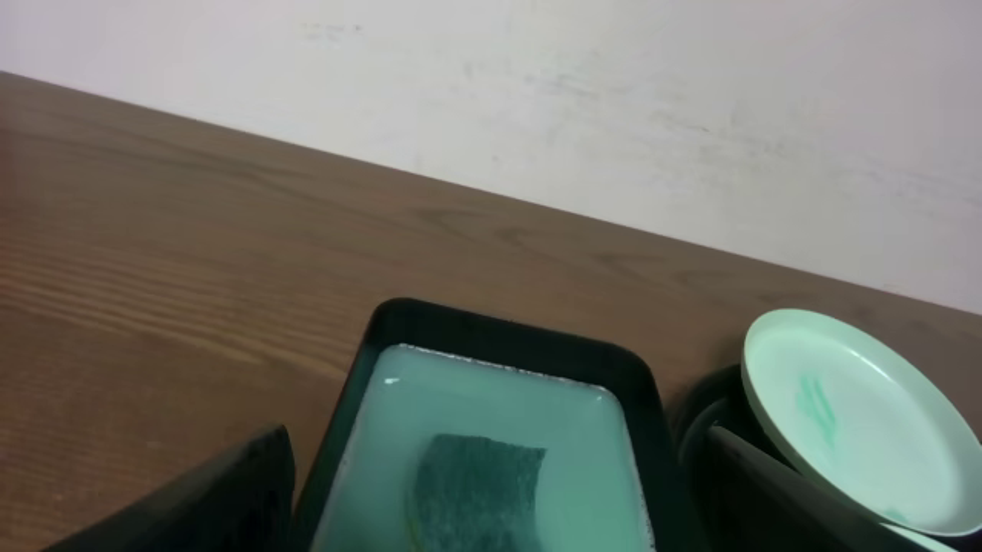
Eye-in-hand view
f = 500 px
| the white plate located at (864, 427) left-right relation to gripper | right |
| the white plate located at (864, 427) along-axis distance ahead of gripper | 22 centimetres |
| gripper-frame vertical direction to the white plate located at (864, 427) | down |
